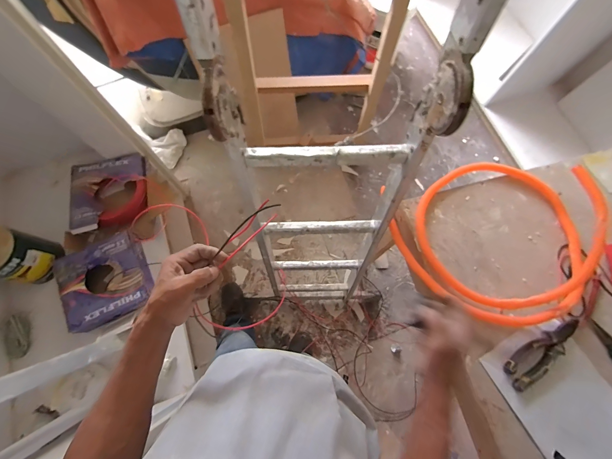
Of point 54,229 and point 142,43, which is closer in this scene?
point 142,43

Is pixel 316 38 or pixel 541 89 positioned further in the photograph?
pixel 541 89

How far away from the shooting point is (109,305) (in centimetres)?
93.4

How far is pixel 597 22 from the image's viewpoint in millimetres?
1477

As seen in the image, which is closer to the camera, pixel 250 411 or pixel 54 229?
pixel 250 411

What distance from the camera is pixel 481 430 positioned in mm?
610

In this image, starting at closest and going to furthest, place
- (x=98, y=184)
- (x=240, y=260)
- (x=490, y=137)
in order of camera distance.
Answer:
(x=98, y=184)
(x=240, y=260)
(x=490, y=137)

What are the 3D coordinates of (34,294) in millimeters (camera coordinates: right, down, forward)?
(-977, 234, 1015)

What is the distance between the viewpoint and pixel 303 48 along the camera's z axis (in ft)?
4.074

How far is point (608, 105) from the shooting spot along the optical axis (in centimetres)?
133.7

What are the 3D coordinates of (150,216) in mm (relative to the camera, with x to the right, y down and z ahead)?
(-565, -48, 1025)

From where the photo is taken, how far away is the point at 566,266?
25.91 inches

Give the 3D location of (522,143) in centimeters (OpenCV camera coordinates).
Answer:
(127.2, -50.7, 165.6)

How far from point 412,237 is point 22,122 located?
1155mm

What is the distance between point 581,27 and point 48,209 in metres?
2.771

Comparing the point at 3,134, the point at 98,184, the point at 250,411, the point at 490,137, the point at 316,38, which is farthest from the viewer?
the point at 490,137

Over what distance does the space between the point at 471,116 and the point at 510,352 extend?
1510 mm

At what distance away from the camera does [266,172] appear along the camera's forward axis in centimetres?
158.9

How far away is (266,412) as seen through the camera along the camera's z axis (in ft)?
1.229

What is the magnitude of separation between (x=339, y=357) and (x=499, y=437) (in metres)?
0.820

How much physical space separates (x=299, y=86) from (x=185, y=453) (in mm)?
1055

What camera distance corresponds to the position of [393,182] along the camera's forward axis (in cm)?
60.0

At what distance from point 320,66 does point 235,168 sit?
67.4 centimetres
